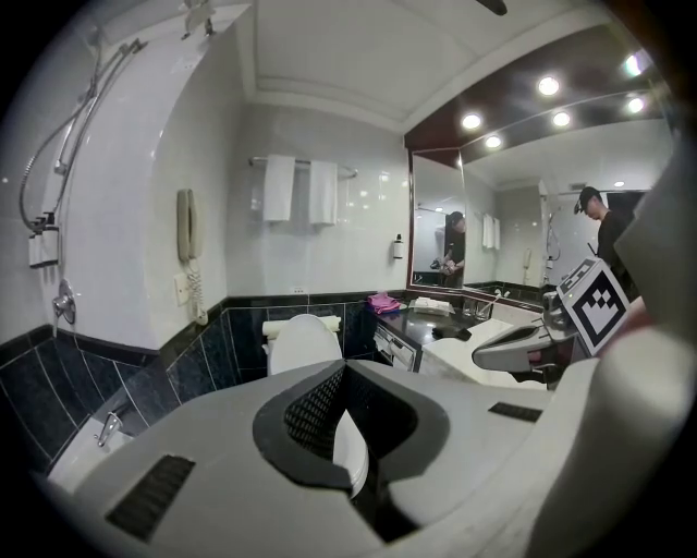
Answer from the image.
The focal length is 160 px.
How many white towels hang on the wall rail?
Two white towels hang on the wall rail.
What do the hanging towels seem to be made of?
White fabric
Are the camera and the spot at [436, 289] less than 90 inches apart?
Yes
Quick one: depth of the lid near [302, 344]? (in inches)
29.7
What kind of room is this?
It is a bathroom with tiled walls and a large mirror.
